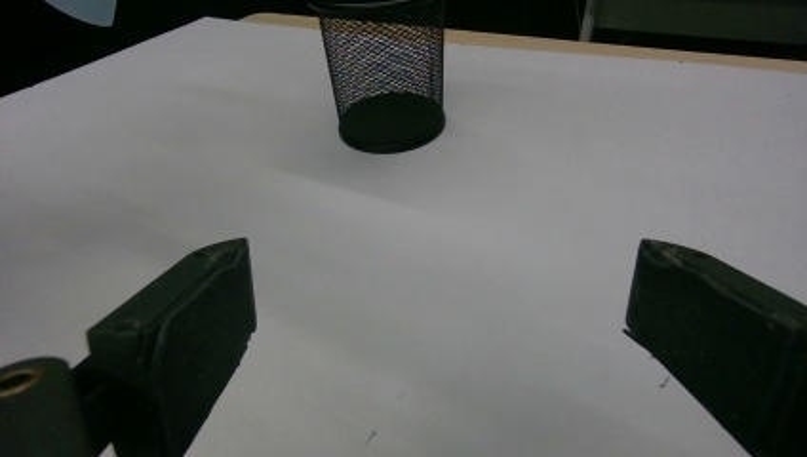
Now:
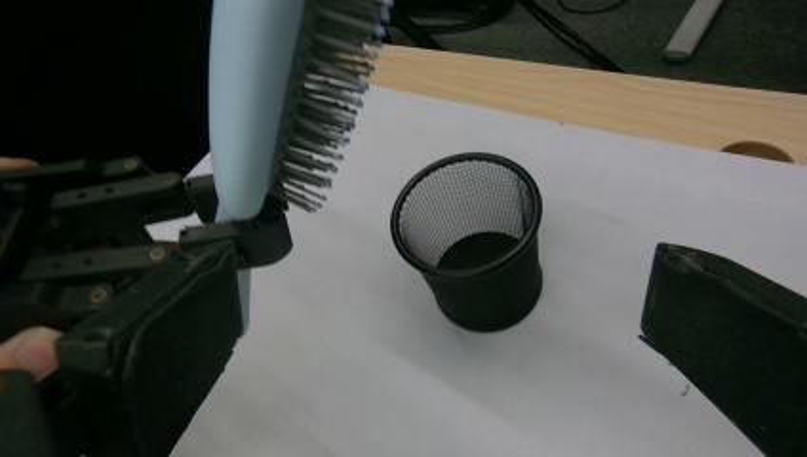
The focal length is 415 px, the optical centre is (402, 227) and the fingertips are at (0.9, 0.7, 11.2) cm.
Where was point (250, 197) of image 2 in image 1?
out of view
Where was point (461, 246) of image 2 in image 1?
[374, 103]
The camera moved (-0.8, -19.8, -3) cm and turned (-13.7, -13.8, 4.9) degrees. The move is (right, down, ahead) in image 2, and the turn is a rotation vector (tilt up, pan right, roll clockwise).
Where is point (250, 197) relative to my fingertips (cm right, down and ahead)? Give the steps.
Same point in image 1: out of view, so can't triangulate
Depth by eye ≈ 13.0 cm
Right of the camera = (x − centre x) × depth ÷ focal length = (250 − 402) × 13.0 ÷ 415 = -4.8 cm
Down from the camera = (y − centre y) × depth ÷ focal length = (197 − 227) × 13.0 ÷ 415 = -0.9 cm
Offset = (right, down, depth) − fingertips = (-4.8, -0.9, 13.0) − (0.9, 0.7, 11.2) = (-5.7, -1.6, 1.8) cm
Between the fingers? no
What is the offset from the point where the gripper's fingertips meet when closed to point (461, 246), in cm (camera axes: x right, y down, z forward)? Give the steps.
Same point in image 1: (374, 103)
Lens distortion: small
Without the rotation = (374, 103) rotated by (13.7, 13.8, -4.9) degrees = (461, -19)
Shift in y = -19 − 246 = -265 px
Pixels from centre = -19 − 227 = -246 px
Depth = (focal length × move down − pixels from centre × move ahead) ÷ shift = (415 × (-19.8) − (-246) × (-3)) ÷ (-265) = (-8217 − 738) ÷ (-265) = -8955 ÷ (-265) = 33.8 cm
Right of the camera = (x − centre x) × depth ÷ focal length = (461 − 402) × 33.8 ÷ 415 = 4.8 cm
Down from the camera = (y − centre y) × depth ÷ focal length = (246 − 227) × 33.8 ÷ 415 = 1.5 cm
Offset = (right, down, depth) − fingertips = (4.8, 1.5, 33.8) − (0.9, 0.7, 11.2) = (3.9, 0.8, 22.6) cm
Between the fingers? no
